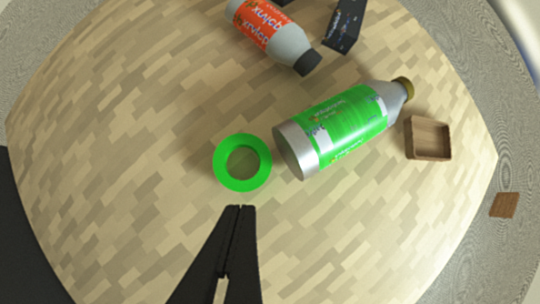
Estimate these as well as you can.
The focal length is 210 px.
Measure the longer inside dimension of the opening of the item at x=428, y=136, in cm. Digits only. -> 7.5
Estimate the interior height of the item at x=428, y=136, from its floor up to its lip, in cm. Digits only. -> 1.4
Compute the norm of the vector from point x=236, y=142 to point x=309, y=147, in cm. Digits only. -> 6.6
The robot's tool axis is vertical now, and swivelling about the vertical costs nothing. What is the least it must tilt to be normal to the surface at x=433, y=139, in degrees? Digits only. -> 0
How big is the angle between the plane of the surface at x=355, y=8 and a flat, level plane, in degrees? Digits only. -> 0
